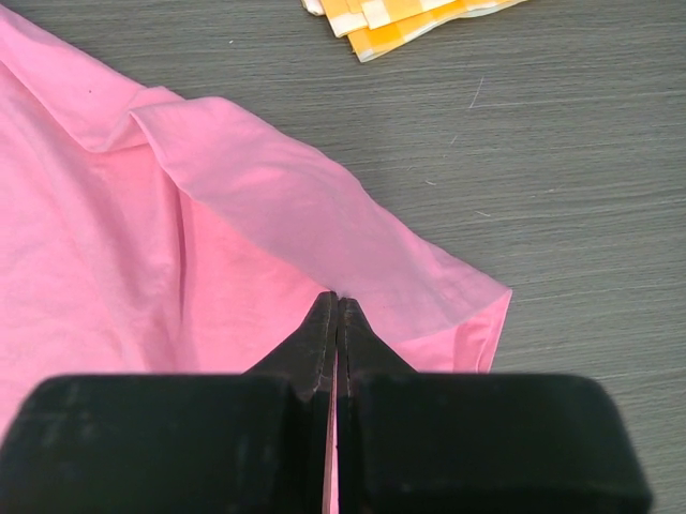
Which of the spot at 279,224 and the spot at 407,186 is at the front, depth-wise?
The spot at 279,224

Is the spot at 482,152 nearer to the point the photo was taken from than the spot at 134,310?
No

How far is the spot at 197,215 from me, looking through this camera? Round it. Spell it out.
Twelve inches

